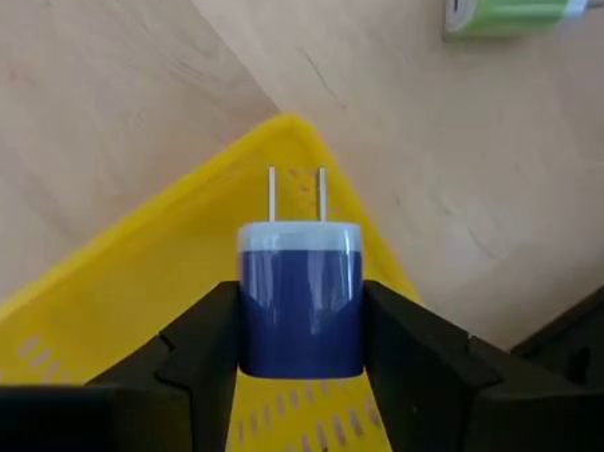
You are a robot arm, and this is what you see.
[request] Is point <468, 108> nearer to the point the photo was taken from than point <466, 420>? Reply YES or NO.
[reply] NO
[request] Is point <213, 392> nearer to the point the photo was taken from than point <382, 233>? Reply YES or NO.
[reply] YES
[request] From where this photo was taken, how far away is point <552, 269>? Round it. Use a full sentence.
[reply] Relative to the camera, point <552, 269> sits at a depth of 8 inches.
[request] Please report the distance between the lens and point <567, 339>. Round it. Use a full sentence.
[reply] From where the picture was taken, point <567, 339> is about 8 inches away.
